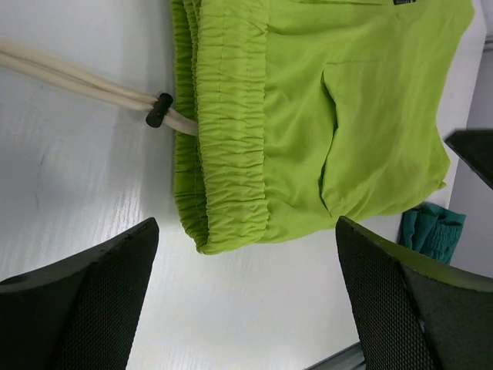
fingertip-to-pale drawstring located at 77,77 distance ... 10.8cm
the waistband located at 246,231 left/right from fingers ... 0.3cm to the right
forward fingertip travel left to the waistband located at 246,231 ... 1.1cm
